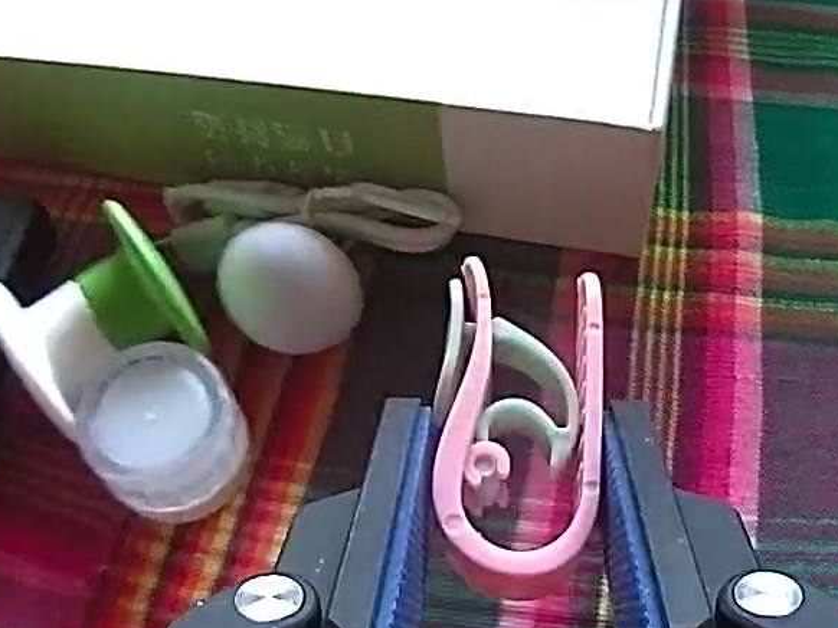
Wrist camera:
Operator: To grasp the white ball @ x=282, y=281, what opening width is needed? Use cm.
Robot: I'd put it at 2.6 cm.
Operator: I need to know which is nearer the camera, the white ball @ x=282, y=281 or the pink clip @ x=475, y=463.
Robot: That would be the pink clip.
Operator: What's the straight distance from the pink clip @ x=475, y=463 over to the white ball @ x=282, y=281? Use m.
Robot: approx 0.052 m
